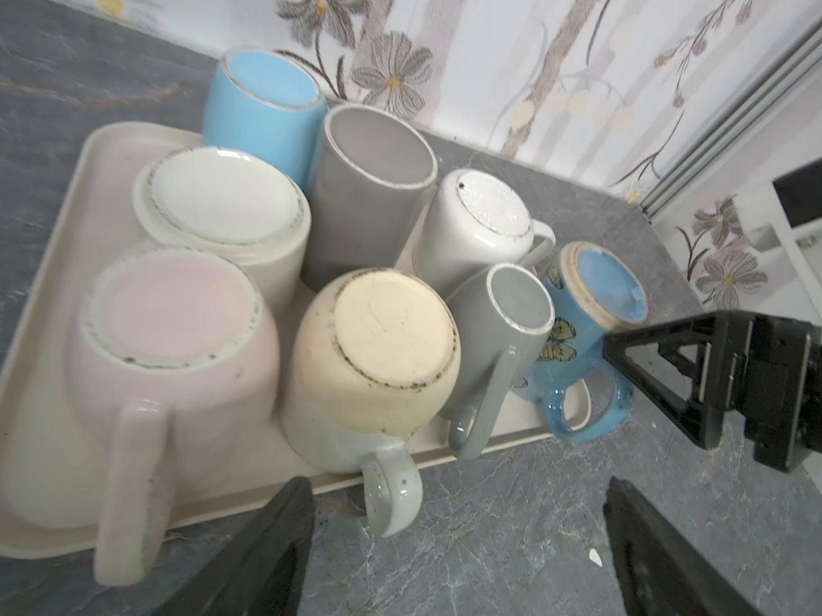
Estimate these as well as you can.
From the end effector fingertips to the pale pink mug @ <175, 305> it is five inches.
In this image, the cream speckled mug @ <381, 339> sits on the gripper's left.
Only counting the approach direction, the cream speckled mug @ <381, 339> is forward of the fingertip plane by three inches.
